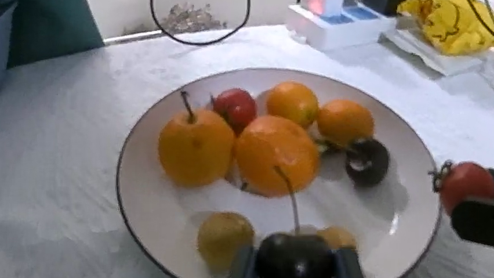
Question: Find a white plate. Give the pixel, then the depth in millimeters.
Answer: (389, 195), 207 millimeters

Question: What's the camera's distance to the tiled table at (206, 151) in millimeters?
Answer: not in the image

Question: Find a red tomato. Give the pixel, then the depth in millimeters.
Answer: (236, 108), 213 millimeters

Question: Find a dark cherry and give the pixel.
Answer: (296, 269)

